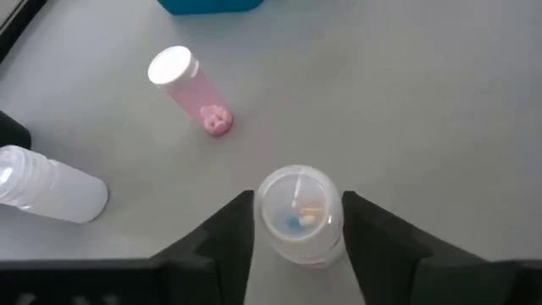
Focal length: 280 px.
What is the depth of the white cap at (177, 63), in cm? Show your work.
Physical size ≈ 2.4 cm
Opposite edges: (154, 83), (191, 53)
Size in pixels = √((191 - 154)² + (83 - 53)²) = 48 px
Depth = focal length × physical size / size in pixels = 280 × 2.4 / 48 = 14.0 cm
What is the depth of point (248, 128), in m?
0.18
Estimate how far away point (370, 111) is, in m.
0.17
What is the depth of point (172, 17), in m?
0.26
